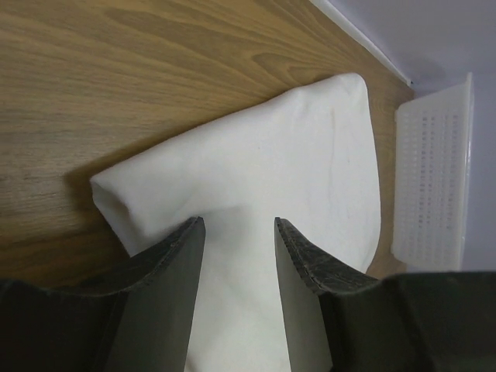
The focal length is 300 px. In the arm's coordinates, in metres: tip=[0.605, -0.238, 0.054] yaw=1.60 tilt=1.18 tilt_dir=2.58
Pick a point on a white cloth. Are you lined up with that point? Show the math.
White cloth: at (291, 158)
Where the gripper would land if lowered vertically: (213, 221)
Offset right in the image ≈ 0.070 m
Offset up in the image ≈ 0.037 m
Image right, in the arm's axes = (cos(yaw), sin(yaw)) = (cos(1.60), sin(1.60)) = (-0.029, 1.000)
Image up, in the arm's axes = (-sin(yaw), cos(yaw)) = (-1.000, -0.029)
Move = offset right × image right + offset up × image up = 0.070 × (-0.029, 1.000) + 0.037 × (-1.000, -0.029) = (-0.039, 0.069) m
New position = tip + move = (0.605, -0.238) + (-0.039, 0.069) = (0.566, -0.169) m
Length of the move = √((-0.039)² + 0.069²) = 0.079 m
Lined up (within 0.02 m)? 0.079 ≥ 0.02, so no
